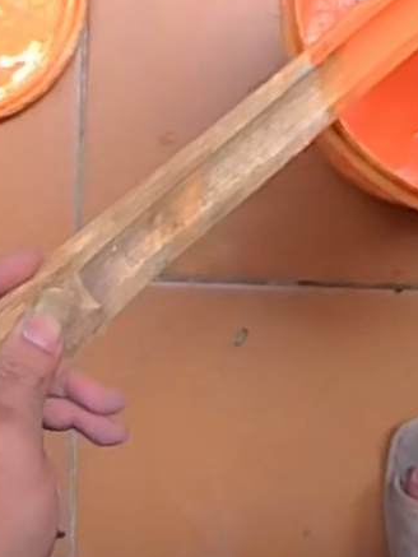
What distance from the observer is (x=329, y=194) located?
57.9cm

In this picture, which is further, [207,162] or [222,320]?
[222,320]

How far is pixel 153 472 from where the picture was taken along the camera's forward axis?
607 millimetres

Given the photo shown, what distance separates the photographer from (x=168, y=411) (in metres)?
0.605

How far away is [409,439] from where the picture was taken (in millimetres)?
587

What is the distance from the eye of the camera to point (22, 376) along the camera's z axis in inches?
10.58

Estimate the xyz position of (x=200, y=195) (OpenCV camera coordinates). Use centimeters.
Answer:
(-0.4, -3.3, 34.2)

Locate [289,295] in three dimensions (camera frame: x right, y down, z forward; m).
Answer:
(0.057, 0.013, 0.598)

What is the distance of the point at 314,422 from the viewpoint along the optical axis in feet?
1.990

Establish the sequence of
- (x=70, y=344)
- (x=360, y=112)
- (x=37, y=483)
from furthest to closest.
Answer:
(x=360, y=112)
(x=70, y=344)
(x=37, y=483)

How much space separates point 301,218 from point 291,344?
0.091 meters

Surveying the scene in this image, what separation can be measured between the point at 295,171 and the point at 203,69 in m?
0.105

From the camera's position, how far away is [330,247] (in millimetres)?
588

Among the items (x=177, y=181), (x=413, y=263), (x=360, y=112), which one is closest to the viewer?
(x=177, y=181)

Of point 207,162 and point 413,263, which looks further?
point 413,263

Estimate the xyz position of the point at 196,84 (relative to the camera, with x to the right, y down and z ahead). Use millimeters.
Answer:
(-9, -138, 612)

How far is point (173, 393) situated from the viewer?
0.604 metres

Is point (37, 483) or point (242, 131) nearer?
point (37, 483)

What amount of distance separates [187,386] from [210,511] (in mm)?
97

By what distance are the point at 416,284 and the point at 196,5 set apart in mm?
250

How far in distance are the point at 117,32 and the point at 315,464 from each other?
343 millimetres

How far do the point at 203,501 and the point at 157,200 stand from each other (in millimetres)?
347

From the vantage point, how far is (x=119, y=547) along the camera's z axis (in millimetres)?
611
